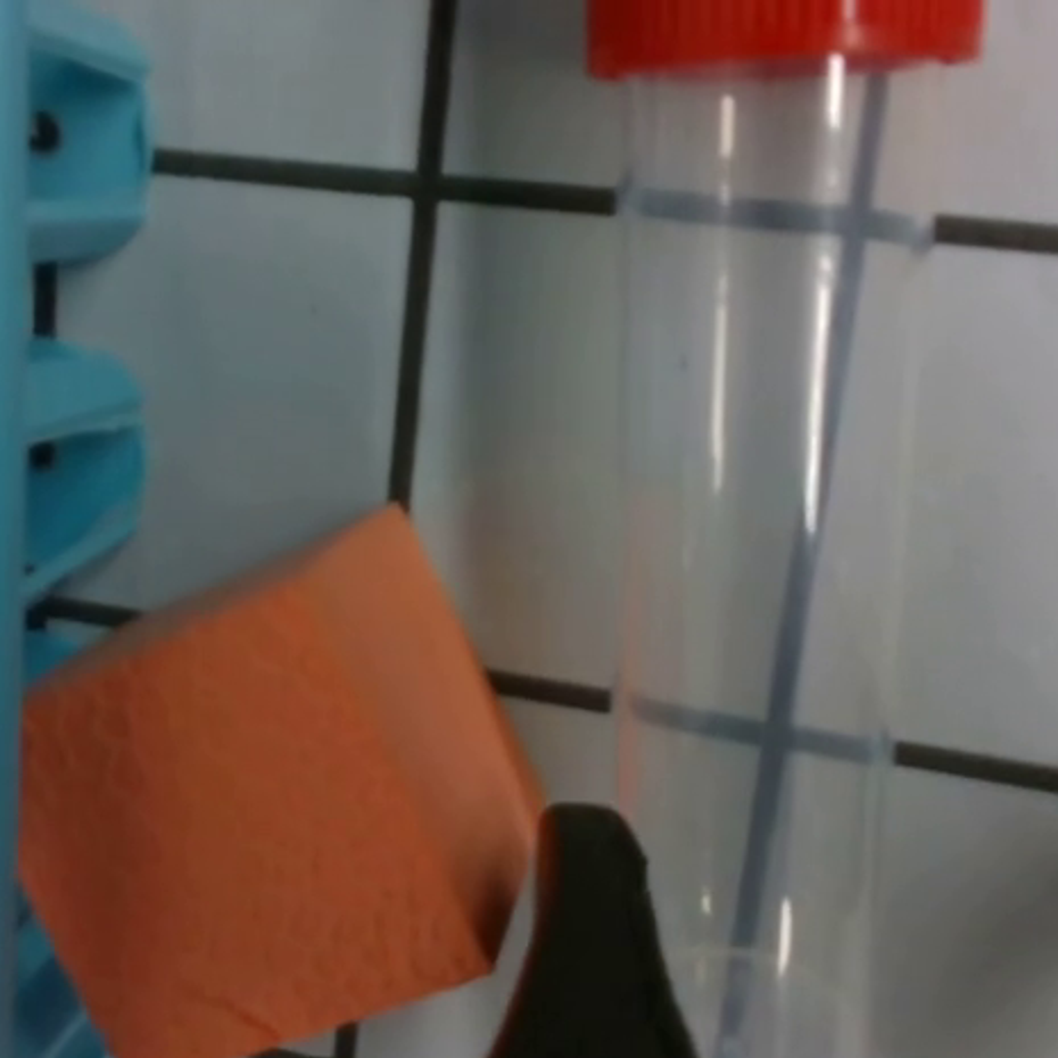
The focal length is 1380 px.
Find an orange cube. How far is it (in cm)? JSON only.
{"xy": [271, 822], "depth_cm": 10.7}
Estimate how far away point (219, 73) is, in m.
0.13
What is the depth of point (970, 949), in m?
0.13
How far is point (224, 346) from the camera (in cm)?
13.6
